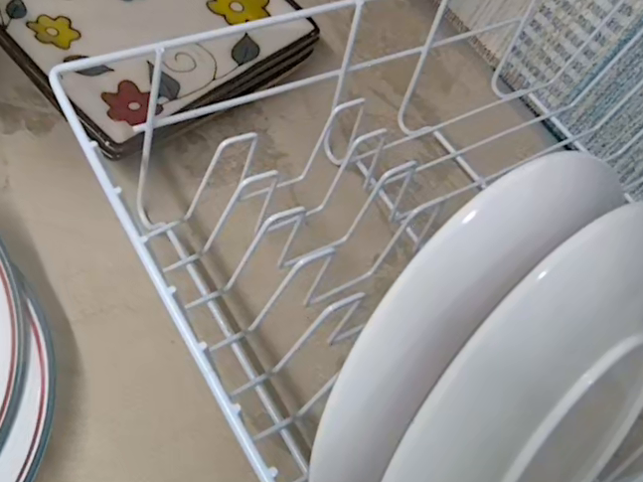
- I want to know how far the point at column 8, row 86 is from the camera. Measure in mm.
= 440
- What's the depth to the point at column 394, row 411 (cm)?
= 25
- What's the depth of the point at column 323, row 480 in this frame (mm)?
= 270
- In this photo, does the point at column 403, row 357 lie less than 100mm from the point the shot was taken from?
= No.
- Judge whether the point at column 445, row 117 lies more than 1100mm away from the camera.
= No.
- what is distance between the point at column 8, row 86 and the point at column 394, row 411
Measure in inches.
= 14
